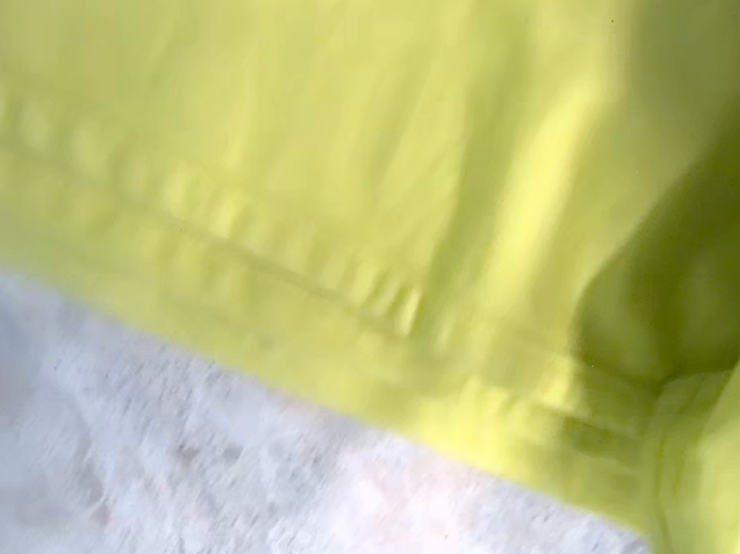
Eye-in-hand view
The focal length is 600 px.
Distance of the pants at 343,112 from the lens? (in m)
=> 0.144 meters
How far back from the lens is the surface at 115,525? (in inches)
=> 7.6 inches
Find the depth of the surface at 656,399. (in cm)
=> 16.2 centimeters
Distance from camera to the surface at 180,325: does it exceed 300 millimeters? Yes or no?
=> no
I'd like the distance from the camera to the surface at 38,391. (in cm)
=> 17.9 centimeters
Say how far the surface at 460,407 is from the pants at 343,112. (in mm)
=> 80 millimeters
